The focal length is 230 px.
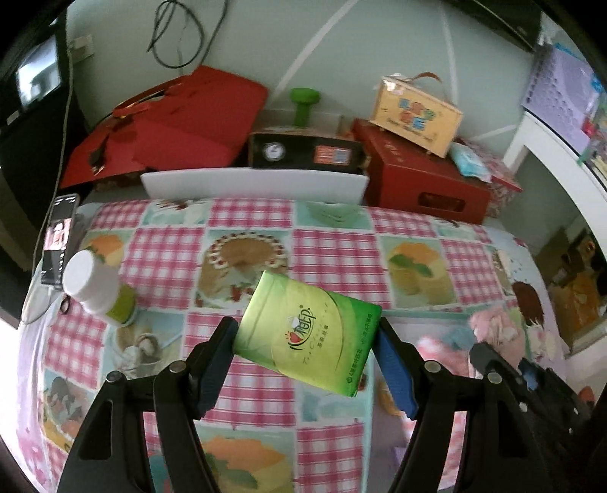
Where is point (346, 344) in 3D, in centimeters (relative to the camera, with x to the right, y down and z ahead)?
(1.9, 3.7, 9.7)

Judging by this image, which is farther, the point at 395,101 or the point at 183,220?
the point at 395,101

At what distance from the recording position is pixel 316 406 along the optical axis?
203 millimetres

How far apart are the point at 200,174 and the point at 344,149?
244mm

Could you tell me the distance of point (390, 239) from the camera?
0.336 metres

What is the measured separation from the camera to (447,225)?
1.238 feet

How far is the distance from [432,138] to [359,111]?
22.0 cm

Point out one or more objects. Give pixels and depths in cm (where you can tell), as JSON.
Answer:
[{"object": "checked tablecloth", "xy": [167, 258], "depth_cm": 27.9}, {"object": "long white tray", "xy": [250, 186], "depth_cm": 36.8}, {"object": "phone", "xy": [61, 239]}, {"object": "green tissue pack", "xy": [307, 334], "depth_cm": 10.0}, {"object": "white-capped bottle", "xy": [95, 288]}, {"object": "black box", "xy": [304, 152], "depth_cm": 34.1}]

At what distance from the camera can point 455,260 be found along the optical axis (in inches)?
12.99

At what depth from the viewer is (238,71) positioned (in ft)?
1.405

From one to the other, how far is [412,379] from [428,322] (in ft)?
0.755

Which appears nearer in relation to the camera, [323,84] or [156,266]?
[156,266]

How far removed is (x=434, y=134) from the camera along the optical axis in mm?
411

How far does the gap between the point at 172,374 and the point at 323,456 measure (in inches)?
7.89

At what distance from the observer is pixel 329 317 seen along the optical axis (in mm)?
102

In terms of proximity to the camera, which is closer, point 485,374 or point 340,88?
point 485,374

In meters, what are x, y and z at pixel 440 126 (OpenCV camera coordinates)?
(0.308, -0.301, 0.390)

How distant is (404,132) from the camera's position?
1.491 ft
